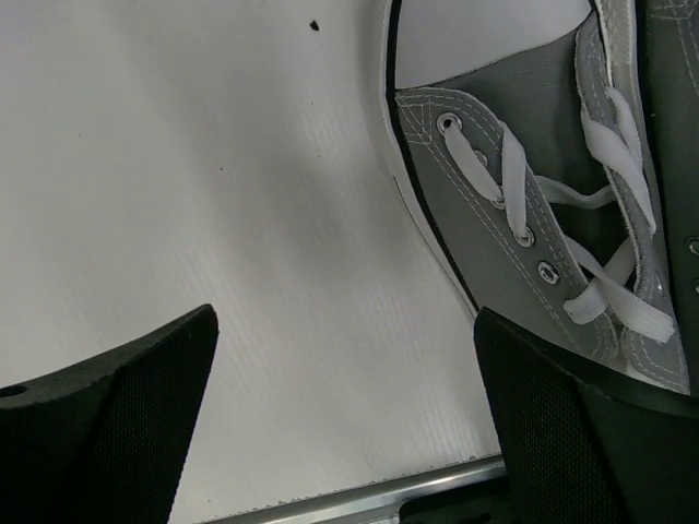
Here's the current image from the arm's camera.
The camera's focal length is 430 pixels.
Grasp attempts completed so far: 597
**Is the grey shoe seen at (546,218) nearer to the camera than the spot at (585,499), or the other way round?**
The spot at (585,499).

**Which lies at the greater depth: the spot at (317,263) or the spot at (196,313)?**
The spot at (317,263).

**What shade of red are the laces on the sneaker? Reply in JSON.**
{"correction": "The laces are not red; they are white."}

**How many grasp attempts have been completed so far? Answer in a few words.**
597 grasp attempts

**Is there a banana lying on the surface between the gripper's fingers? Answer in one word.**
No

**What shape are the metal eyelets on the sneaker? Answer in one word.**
Round

